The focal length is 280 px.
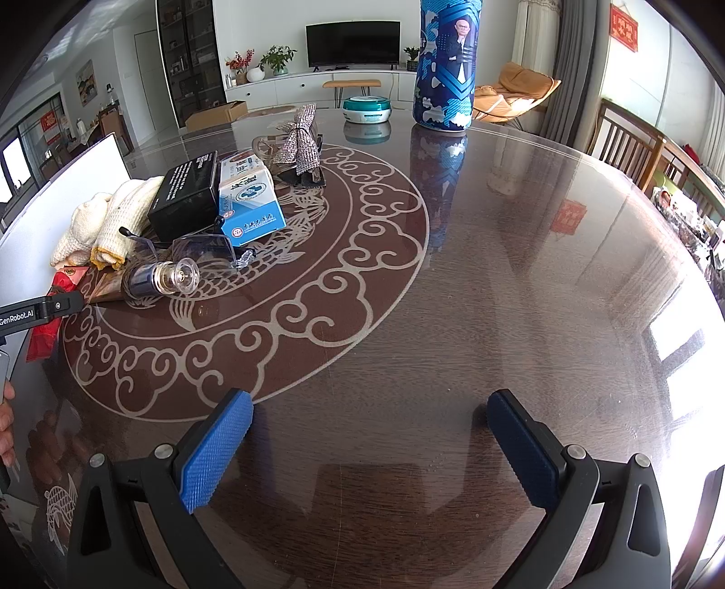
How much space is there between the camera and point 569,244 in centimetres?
18.2

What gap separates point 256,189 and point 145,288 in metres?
0.102

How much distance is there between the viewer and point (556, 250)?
0.177 m

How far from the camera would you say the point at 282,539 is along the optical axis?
0.257 ft

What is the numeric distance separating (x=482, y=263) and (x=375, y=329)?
8.4 centimetres

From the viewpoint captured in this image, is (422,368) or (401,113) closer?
(422,368)

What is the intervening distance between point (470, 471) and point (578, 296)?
0.137m

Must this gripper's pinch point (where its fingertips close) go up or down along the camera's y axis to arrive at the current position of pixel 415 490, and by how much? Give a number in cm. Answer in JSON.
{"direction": "down", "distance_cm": 3.4}

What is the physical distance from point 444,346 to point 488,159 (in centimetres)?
26.3

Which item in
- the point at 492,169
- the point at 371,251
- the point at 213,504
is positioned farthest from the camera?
the point at 492,169

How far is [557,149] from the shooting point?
1.141 feet

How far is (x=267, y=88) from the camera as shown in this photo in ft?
6.579

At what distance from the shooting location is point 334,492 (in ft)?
0.302

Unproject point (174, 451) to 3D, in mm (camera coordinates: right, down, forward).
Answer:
(-58, 42, 61)

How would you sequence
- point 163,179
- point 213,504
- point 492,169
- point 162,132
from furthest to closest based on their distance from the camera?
point 162,132, point 492,169, point 163,179, point 213,504

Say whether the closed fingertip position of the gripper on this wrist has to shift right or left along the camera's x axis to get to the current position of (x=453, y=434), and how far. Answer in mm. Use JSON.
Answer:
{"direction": "right", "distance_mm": 35}

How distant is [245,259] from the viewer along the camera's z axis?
167 millimetres

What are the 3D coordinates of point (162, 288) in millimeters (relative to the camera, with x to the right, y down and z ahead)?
(-122, -13, 134)

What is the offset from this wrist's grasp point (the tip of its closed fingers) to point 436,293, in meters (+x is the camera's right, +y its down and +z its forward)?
(0.036, -0.046, 0.021)

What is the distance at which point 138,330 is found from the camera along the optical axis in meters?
0.135

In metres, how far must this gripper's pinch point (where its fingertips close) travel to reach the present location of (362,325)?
0.031

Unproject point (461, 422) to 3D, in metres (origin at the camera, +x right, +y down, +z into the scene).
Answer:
(0.040, 0.048, 0.109)

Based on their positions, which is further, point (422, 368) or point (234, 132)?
point (234, 132)

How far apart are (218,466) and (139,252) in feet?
0.698

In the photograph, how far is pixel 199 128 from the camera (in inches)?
80.05

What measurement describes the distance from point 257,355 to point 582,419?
16.8 centimetres

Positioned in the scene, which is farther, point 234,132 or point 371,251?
point 234,132
